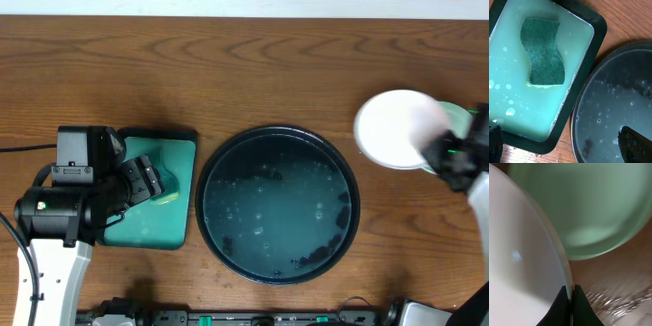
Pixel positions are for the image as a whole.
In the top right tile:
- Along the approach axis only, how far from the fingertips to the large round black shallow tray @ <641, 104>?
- around 221mm
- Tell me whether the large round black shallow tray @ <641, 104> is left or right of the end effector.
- right
